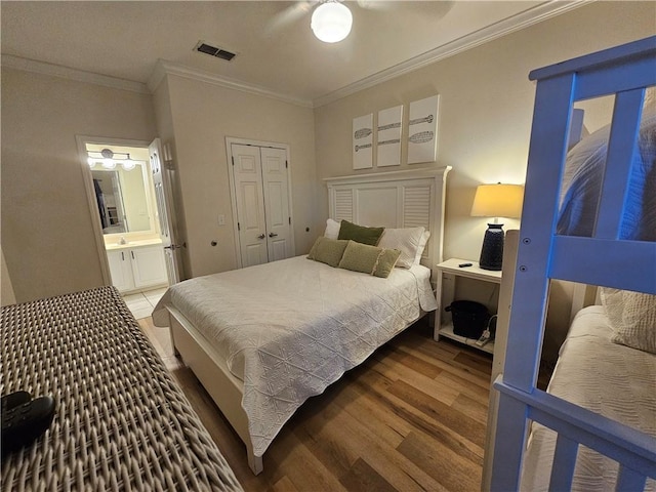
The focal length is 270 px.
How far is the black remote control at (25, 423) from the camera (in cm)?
41.9
